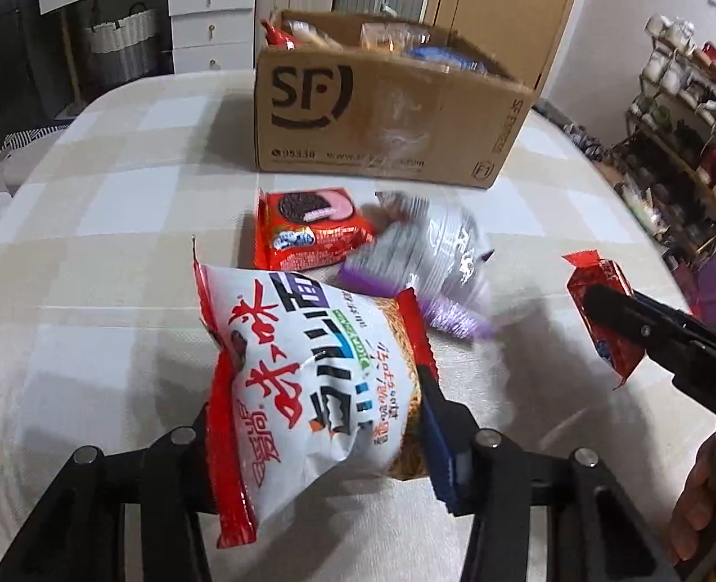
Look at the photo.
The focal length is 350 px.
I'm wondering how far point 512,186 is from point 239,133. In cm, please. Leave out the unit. 28.2
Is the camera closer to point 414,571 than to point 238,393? No
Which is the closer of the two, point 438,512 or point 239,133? point 438,512
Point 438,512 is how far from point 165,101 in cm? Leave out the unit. 47.1
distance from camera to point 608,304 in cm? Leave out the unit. 13.7
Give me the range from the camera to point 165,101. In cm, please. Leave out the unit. 32.7
